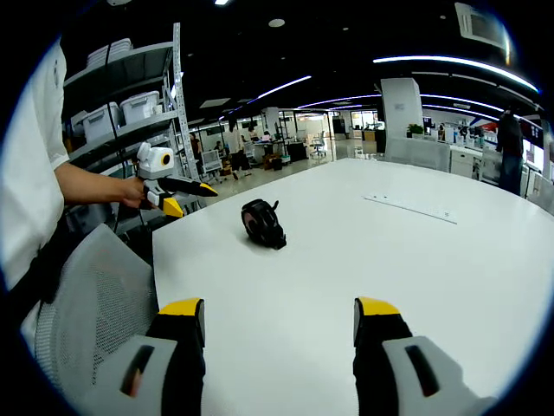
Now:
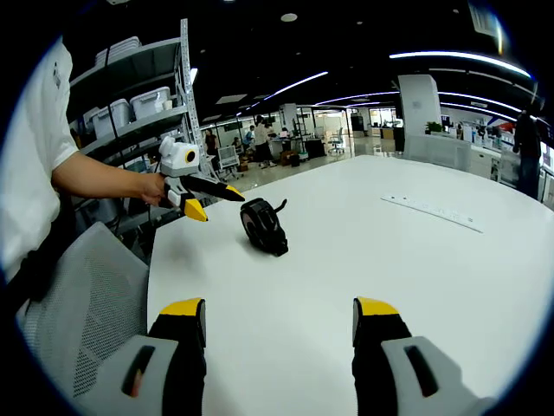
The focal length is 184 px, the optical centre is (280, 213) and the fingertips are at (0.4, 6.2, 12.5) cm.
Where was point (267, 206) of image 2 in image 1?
[267, 206]
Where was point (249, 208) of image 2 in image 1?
[251, 208]
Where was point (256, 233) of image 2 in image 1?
[257, 230]
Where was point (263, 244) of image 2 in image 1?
[264, 240]
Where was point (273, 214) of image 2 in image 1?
[273, 212]
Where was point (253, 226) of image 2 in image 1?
[255, 224]
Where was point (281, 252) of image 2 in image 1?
[280, 246]
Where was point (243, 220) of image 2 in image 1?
[244, 219]
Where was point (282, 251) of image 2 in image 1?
[281, 246]
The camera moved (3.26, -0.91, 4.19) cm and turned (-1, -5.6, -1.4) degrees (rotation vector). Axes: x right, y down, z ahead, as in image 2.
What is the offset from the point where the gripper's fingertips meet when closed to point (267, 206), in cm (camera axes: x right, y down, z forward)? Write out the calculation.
Same point in image 1: (267, 206)
Lens distortion: small
Without the rotation = (267, 206) rotated by (1, 5.6, 1.4) degrees = (285, 203)
Disparity in x = 285 - 267 = 18 px
Pixels from centre = 285 - 280 = 5 px
Depth = (focal length * move right - pixels from centre * move ahead) / disparity = (184 * 3.26 - 5 * 4.19) / 18 = (599.84 - 20.95) / 18 = 578.89 / 18 = 32.2 cm
Right of the camera = (x - centre x) * depth / focal length = (267 - 280) * 32.2 / 184 = -2.3 cm
Down from the camera = (y - centre y) * depth / focal length = (206 - 213) * 32.2 / 184 = -1.2 cm
From the fingertips = (right, down, depth) - fingertips = (-2.3, -1.2, 32.2) - (0.4, 6.2, 12.5) = (-2.7, -7.4, 19.7) cm
Between the fingers? no
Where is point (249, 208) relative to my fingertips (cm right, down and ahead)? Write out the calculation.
Same point in image 1: (251, 208)
Lens distortion: small
Without the rotation = (251, 208) rotated by (1, 5.6, 1.4) degrees = (269, 204)
Disparity in x = 269 - 249 = 20 px
Pixels from centre = 269 - 280 = -11 px
Depth = (focal length * move right - pixels from centre * move ahead) / disparity = (184 * 3.26 - (-11) * 4.19) / 20 = (599.84 - (-46.09)) / 20 = 645.93 / 20 = 32.3 cm
Right of the camera = (x - centre x) * depth / focal length = (249 - 280) * 32.3 / 184 = -5.4 cm
Down from the camera = (y - centre y) * depth / focal length = (208 - 213) * 32.3 / 184 = -0.9 cm
From the fingertips = (right, down, depth) - fingertips = (-5.4, -0.9, 32.3) - (0.4, 6.2, 12.5) = (-5.8, -7.1, 19.8) cm
Between the fingers? no
